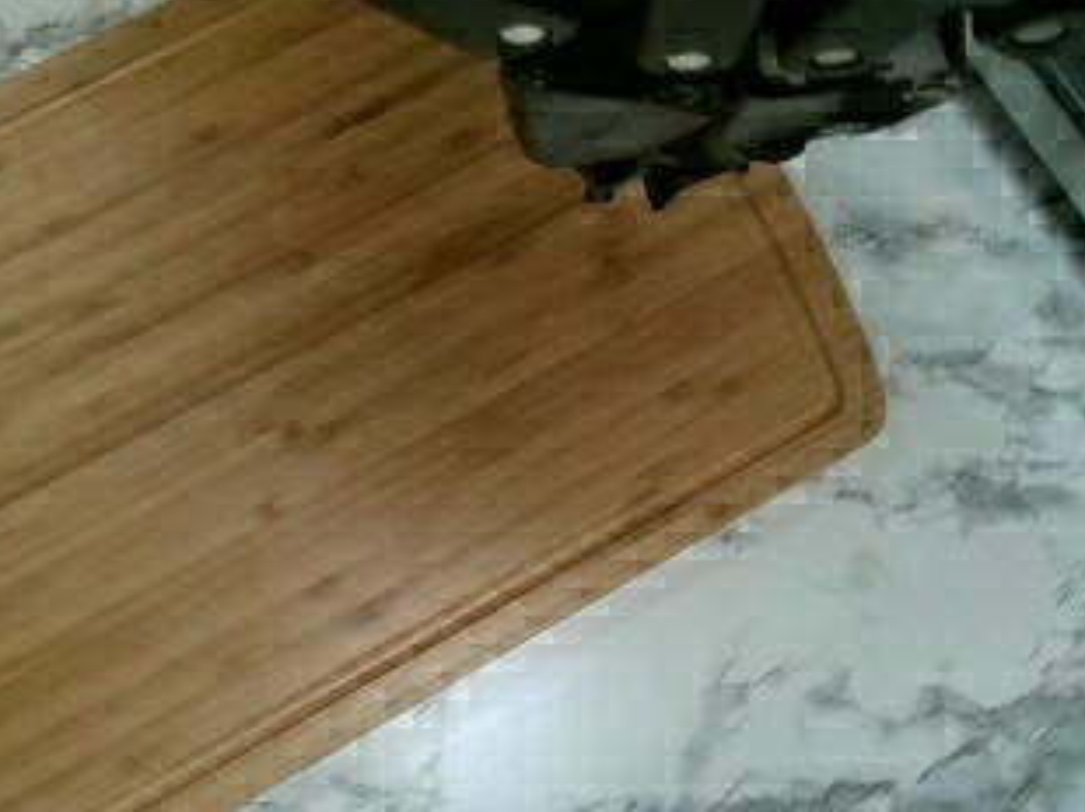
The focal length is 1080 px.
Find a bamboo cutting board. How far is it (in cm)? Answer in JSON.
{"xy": [208, 400], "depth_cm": 41.1}
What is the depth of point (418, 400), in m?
0.411
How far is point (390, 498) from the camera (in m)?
0.403
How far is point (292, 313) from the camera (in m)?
0.419
